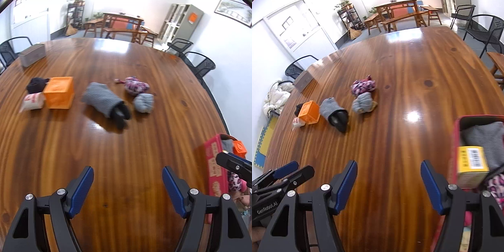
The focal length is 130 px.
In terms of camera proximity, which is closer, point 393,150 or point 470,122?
point 470,122

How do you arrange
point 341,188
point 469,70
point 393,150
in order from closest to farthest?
1. point 341,188
2. point 393,150
3. point 469,70

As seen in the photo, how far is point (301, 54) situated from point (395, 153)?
258.9 cm

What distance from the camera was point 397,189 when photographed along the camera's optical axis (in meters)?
0.201

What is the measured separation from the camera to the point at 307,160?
31.3cm

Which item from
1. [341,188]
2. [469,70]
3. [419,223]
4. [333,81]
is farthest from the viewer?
[333,81]

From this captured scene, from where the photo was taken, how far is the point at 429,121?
24.1 centimetres

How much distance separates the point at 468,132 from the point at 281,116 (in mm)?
801

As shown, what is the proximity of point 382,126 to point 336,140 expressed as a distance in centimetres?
12.3

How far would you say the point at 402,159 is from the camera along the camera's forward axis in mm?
225

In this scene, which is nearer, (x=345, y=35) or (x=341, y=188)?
(x=341, y=188)

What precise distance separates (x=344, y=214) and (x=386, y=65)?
0.436 metres

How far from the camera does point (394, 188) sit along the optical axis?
0.204 meters

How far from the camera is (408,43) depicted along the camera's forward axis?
17.01 inches

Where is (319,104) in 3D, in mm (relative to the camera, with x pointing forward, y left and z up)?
(420, 214, 79)

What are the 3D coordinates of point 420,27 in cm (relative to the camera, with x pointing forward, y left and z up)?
(50.0, -21.8, 54.1)

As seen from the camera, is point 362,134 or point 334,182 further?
point 362,134

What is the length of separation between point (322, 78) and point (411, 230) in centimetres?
63.5

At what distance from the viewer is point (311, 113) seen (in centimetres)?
34.7

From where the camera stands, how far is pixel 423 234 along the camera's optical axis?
14.3cm

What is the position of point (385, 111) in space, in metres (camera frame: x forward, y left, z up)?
(0.294, -0.017, 0.035)

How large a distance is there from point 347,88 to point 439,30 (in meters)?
0.536

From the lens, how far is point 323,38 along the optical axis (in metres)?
2.196
